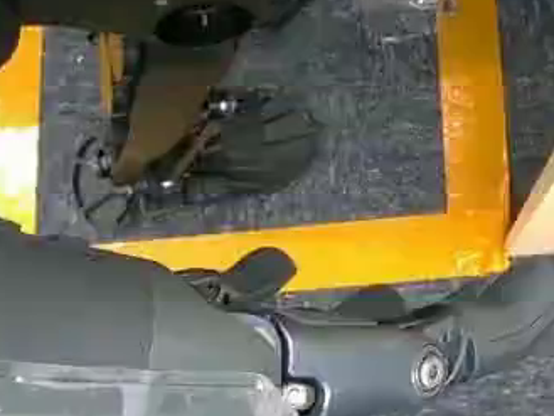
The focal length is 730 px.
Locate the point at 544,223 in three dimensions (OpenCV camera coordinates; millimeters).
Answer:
(183, 11, 482)

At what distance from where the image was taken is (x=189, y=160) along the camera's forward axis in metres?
0.665

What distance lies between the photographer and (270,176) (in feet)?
2.364

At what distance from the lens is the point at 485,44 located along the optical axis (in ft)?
2.312

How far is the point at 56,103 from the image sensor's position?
807mm

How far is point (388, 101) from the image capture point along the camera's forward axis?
0.717 meters

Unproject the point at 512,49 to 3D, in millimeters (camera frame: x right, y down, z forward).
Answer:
(237, -159, 699)

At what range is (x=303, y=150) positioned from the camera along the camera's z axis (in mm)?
720

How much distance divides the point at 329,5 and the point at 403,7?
0.254ft

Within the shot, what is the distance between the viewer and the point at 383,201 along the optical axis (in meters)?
0.704

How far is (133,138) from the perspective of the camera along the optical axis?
0.547m

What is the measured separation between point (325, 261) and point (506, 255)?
0.171 meters

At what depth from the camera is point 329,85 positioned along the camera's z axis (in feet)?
2.403

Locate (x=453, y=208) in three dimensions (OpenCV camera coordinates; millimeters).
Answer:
(171, 0, 688)

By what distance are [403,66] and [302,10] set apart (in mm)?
123
